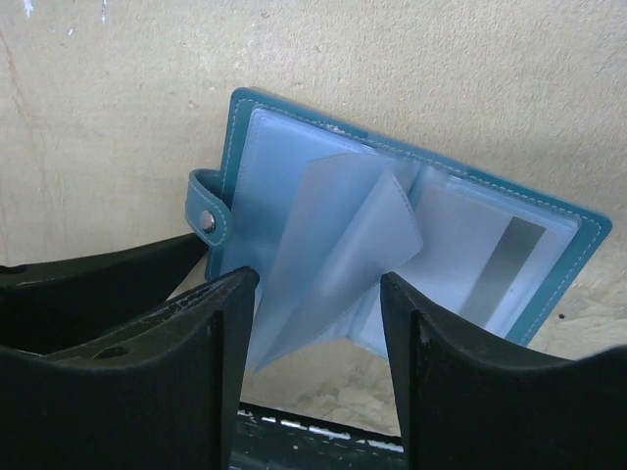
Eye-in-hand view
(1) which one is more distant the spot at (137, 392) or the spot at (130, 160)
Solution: the spot at (130, 160)
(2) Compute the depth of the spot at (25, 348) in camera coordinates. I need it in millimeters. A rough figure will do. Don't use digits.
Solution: one hundred forty-four millimetres
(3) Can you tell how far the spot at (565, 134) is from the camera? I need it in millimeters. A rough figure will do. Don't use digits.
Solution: one hundred thirty-nine millimetres
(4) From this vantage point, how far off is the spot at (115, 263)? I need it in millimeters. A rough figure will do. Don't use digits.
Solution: one hundred fifty-nine millimetres
